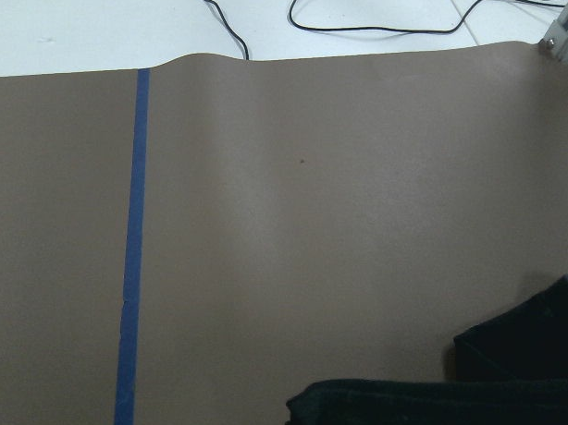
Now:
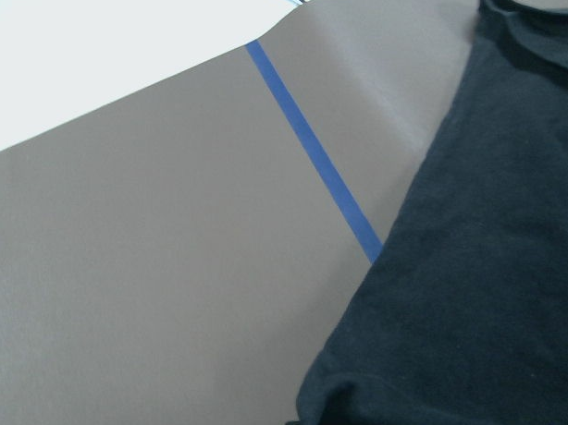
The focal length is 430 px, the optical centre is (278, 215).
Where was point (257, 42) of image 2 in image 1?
[148, 71]
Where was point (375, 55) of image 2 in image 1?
[229, 113]
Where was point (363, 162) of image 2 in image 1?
[169, 192]
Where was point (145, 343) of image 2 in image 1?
out of view
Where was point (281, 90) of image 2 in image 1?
[144, 113]
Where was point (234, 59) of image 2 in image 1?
[124, 76]
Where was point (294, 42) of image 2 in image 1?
[177, 79]
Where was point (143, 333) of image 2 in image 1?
out of view
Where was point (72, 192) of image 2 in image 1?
out of view
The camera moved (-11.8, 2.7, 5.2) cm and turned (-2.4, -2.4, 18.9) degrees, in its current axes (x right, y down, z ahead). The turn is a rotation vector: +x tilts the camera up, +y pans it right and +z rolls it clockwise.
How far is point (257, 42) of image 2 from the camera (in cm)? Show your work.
Match in image 1: (148, 71)
Lens distortion: small
With the camera's turn undone = (148, 71) rotated by (2.4, 2.4, -18.9) degrees = (123, 100)
Disparity in x = 123 − 257 = -134 px
Pixels from centre = 123 − 278 = -155 px
Depth = (focal length × move right − pixels from centre × move ahead) ÷ disparity = (430 × (-11.8) − (-155) × 5.2) ÷ (-134) = (-5074 − (-806)) ÷ (-134) = -4268 ÷ (-134) = 31.9 cm
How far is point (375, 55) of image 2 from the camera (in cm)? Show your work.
Match in image 1: (229, 113)
Lens distortion: small
With the camera's turn undone = (229, 113) rotated by (2.4, 2.4, -18.9) degrees = (213, 113)
Disparity in x = 213 − 375 = -162 px
Pixels from centre = 213 − 278 = -65 px
Depth = (focal length × move right − pixels from centre × move ahead) ÷ disparity = (430 × (-11.8) − (-65) × 5.2) ÷ (-162) = (-5074 − (-338)) ÷ (-162) = -4736 ÷ (-162) = 29.2 cm
